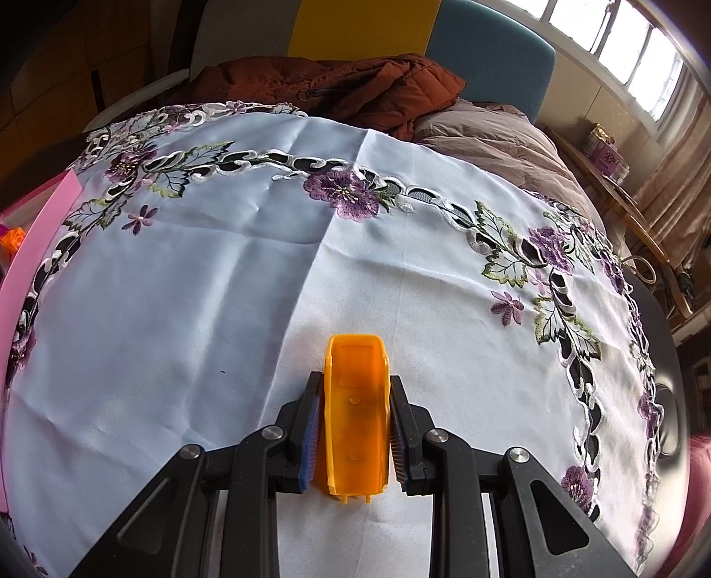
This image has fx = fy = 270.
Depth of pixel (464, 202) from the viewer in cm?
21.5 cm
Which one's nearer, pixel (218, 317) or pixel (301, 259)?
Pixel (218, 317)
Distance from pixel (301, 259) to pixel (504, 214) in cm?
19.7 cm
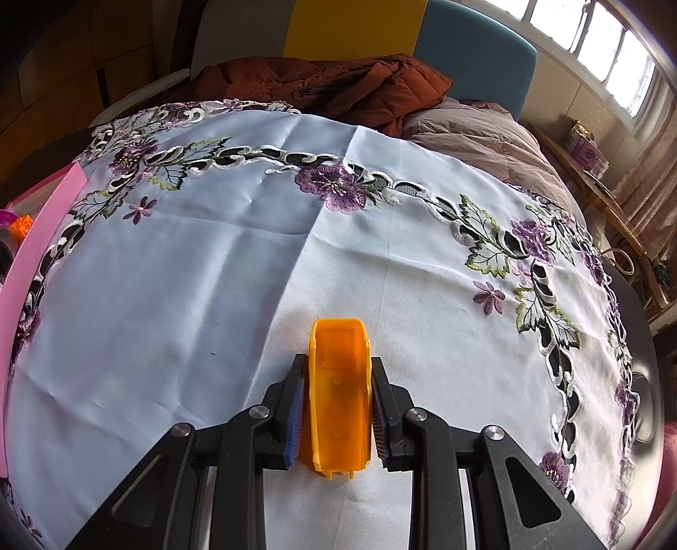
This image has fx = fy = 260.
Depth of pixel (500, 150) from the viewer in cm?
32.8 cm
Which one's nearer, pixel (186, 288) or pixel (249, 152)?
Pixel (186, 288)
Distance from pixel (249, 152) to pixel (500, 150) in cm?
39.9 cm
